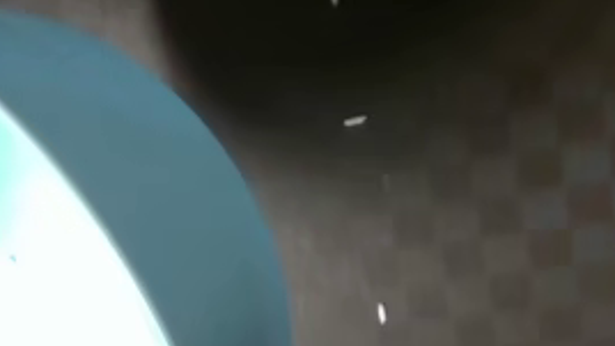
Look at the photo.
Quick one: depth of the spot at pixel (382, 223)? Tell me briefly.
The spot at pixel (382, 223) has a depth from the camera of 23.2 centimeters.
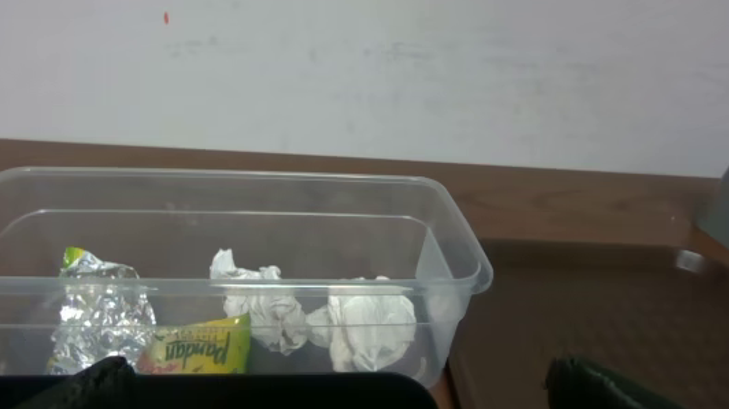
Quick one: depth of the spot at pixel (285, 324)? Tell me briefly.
The spot at pixel (285, 324) has a depth from the camera of 24.4 centimeters.
